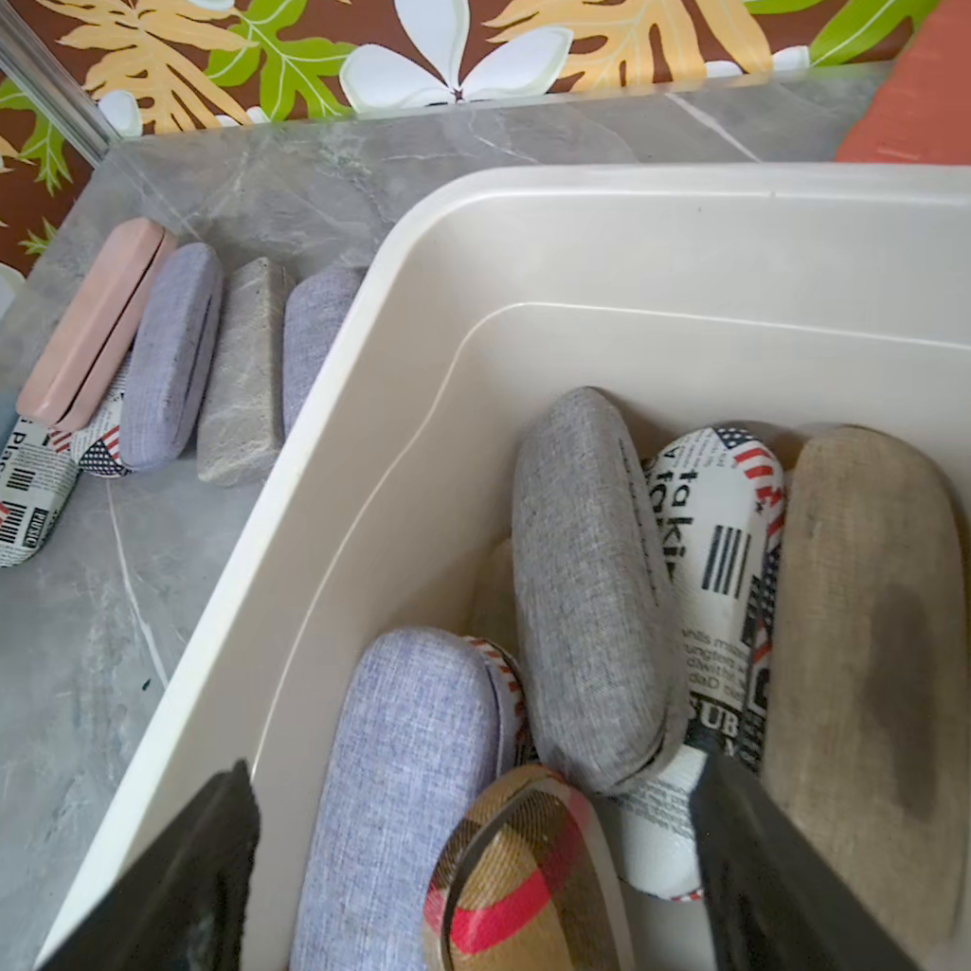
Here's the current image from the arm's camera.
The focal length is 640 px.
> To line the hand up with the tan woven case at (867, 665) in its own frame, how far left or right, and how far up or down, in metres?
Right 0.128 m; down 0.060 m
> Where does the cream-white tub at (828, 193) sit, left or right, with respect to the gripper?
Right
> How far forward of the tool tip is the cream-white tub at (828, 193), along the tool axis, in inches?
5.0 in
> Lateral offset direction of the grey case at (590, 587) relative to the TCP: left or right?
Right
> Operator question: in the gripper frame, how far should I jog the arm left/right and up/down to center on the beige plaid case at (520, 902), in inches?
Right 0.6 in; down 3.3 in
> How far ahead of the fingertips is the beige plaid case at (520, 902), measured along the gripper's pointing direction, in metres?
0.035 m
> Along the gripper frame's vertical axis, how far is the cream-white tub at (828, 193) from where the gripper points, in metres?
Up 0.067 m
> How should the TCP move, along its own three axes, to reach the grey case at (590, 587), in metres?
Right 0.044 m; down 0.048 m; forward 0.110 m
